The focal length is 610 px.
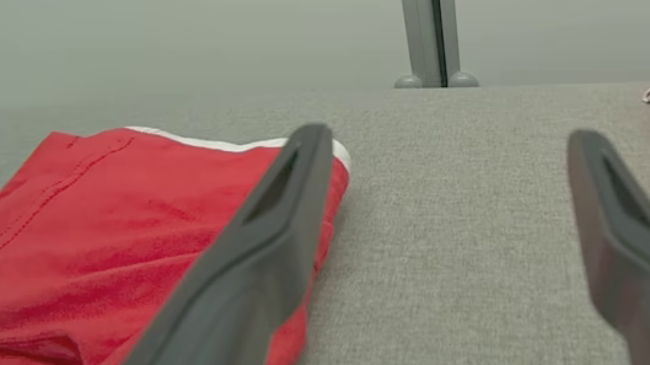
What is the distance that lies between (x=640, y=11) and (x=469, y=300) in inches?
21.14

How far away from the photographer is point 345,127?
0.424 metres

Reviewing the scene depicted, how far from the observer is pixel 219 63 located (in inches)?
33.54

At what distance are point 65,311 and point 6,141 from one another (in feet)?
1.033

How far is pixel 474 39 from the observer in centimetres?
72.1

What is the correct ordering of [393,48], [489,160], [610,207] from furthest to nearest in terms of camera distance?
1. [393,48]
2. [489,160]
3. [610,207]

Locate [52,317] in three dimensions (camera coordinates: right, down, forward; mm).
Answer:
(-95, 47, 246)

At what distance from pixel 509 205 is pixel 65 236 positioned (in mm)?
200

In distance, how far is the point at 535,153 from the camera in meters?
0.347

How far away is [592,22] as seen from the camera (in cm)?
65.9

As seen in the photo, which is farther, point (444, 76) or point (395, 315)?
point (444, 76)

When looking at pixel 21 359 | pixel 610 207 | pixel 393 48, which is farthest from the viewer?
pixel 393 48

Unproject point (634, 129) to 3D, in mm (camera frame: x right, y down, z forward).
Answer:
(193, -32, 352)

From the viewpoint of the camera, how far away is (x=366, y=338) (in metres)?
0.258

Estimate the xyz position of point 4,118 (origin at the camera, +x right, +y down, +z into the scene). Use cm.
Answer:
(-26.6, -5.7, 57.2)

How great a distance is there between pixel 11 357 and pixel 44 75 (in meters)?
0.800

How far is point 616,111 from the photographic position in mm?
379

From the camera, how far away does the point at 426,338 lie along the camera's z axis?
0.251 metres

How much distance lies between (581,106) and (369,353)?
0.803 ft

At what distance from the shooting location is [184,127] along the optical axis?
0.477 meters

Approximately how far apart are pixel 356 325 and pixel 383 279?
0.090 ft

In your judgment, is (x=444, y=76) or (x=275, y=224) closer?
(x=275, y=224)

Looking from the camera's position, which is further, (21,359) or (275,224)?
(21,359)
